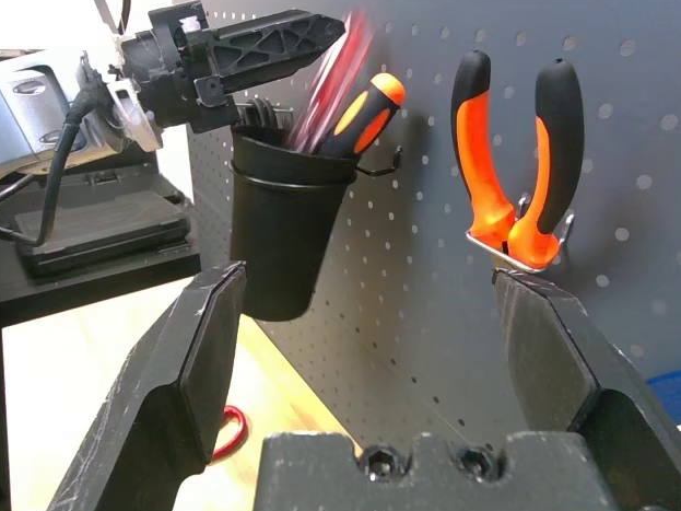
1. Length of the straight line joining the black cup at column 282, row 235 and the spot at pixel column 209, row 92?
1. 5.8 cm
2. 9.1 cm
2
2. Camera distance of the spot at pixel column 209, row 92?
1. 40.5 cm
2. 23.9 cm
2
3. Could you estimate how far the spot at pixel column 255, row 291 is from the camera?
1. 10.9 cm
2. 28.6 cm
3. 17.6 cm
2
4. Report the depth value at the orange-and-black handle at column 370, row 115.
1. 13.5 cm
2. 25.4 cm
2
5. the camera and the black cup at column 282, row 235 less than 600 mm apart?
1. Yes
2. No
1
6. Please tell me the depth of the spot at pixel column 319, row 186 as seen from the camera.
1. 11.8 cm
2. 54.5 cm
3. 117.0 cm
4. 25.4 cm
4
